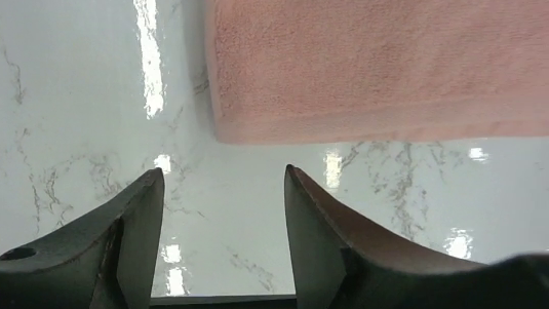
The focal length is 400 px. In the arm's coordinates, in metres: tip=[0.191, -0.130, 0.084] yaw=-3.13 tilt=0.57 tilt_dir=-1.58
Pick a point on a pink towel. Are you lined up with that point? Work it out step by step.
Pink towel: at (379, 8)
Spot straight below the gripper: (221, 120)
Error right in the picture ~ 0.079 m
Error up in the picture ~ 0.058 m
Picture right, in the arm's axes = (cos(yaw), sin(yaw)) = (cos(-3.13), sin(-3.13)) = (-1.000, -0.012)
Picture up, in the arm's axes = (-sin(yaw), cos(yaw)) = (0.012, -1.000)
Move = error right * picture right + error up * picture up = 0.079 * (-1.000, -0.012) + 0.058 * (0.012, -1.000) = (-0.078, -0.059) m
Target = tip + move = (0.191, -0.130) + (-0.078, -0.059) = (0.113, -0.189) m
Length of the move = sqrt((-0.078)**2 + (-0.059)**2) = 0.098 m
Lined up (within 0.02 m)? 0.098 >= 0.02, so no
